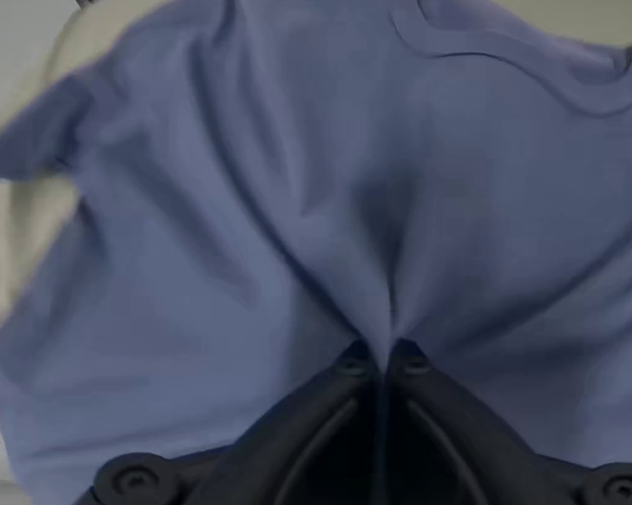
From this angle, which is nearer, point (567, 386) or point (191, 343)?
point (567, 386)

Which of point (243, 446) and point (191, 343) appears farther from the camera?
point (191, 343)

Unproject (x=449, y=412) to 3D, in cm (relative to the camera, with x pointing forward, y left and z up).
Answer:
(7.1, -2.8, -3.8)

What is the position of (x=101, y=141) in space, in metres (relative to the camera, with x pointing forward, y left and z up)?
(0.191, 0.140, 0.063)

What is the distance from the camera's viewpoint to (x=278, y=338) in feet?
0.473

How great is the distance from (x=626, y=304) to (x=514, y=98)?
11.5 centimetres

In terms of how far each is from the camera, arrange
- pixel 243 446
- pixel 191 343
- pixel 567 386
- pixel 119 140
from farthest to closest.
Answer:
pixel 119 140
pixel 191 343
pixel 567 386
pixel 243 446

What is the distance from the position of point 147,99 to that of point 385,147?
0.489 ft

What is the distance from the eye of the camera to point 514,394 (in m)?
0.121

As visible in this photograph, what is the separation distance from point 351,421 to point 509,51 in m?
0.185

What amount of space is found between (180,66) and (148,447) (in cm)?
20.8

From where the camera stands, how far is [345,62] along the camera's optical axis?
16.6 centimetres

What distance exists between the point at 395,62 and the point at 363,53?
1.9 centimetres

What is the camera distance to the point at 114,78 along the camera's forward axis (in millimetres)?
204

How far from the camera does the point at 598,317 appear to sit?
11.4cm

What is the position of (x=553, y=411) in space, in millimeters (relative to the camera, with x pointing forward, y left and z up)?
(114, -94, -72)

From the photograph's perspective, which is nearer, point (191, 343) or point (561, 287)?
point (561, 287)

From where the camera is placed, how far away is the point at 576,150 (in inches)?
5.12

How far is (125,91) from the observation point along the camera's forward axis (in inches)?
7.78

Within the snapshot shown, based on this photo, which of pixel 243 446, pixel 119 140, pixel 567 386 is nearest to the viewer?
pixel 243 446

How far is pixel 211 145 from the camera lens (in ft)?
0.545

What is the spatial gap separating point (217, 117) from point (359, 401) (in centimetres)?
15.1

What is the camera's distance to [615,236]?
0.118 metres
